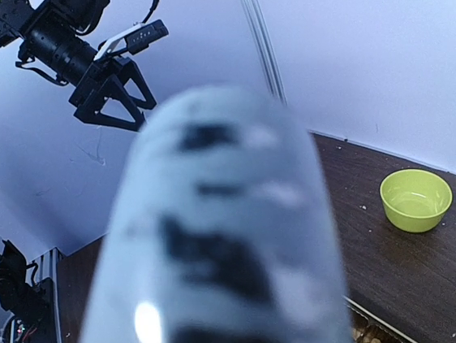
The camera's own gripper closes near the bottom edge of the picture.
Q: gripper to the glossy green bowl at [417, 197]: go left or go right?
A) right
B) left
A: A
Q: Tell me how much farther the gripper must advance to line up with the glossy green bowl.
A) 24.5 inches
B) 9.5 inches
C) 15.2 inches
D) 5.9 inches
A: B
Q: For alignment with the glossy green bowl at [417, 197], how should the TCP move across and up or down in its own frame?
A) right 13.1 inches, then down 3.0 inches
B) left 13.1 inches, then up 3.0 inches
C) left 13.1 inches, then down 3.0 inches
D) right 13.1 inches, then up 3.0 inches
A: A
